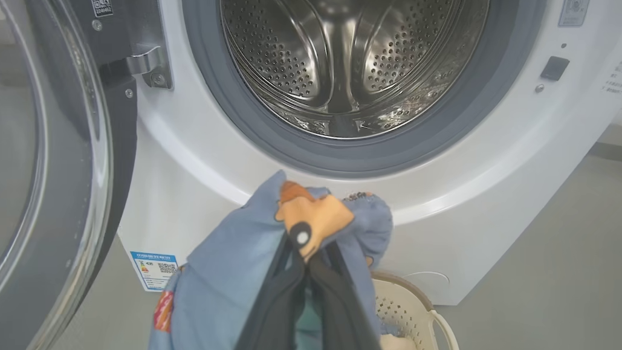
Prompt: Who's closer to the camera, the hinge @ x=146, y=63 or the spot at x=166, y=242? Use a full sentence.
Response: Looking at the hinge @ x=146, y=63 and the spot at x=166, y=242, what sits nearer the lens is the hinge @ x=146, y=63.

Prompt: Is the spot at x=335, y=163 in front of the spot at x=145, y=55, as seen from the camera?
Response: No.

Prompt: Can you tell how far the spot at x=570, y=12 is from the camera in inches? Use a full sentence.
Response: Seen from the camera, the spot at x=570, y=12 lies at a depth of 10.0 inches.

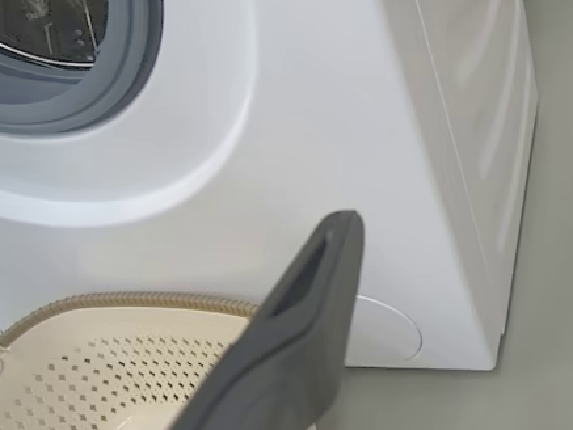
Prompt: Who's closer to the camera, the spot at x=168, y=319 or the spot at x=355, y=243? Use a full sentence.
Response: Looking at the spot at x=168, y=319 and the spot at x=355, y=243, what sits nearer the lens is the spot at x=355, y=243.

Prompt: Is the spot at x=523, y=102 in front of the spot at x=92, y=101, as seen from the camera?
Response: No.

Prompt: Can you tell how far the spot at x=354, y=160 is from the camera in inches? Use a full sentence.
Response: Seen from the camera, the spot at x=354, y=160 lies at a depth of 16.1 inches.

